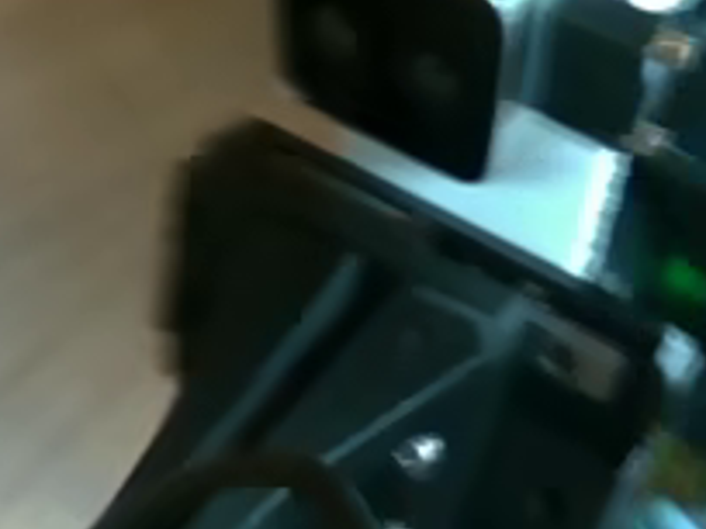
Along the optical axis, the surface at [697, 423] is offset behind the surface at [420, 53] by 10.6 cm.
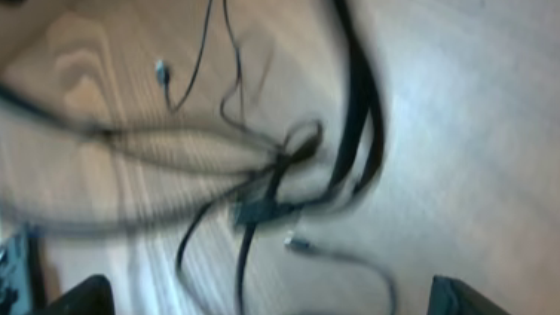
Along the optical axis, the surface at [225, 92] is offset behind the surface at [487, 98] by 14.5 cm.
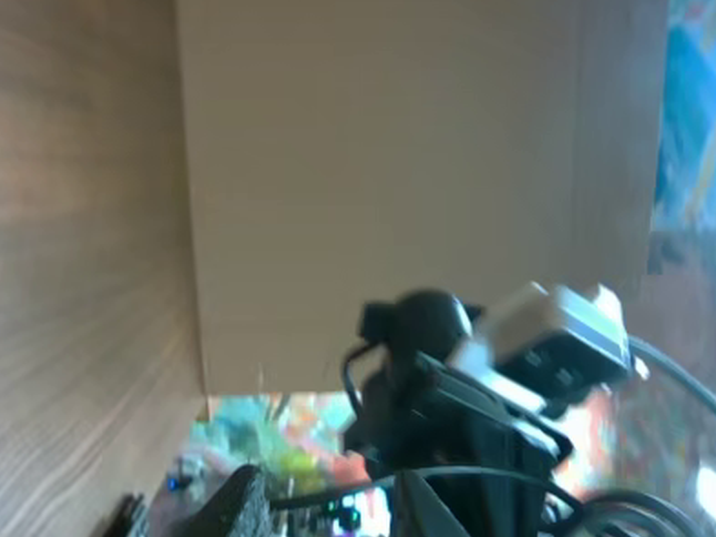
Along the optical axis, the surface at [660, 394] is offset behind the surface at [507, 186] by 173.1 cm.
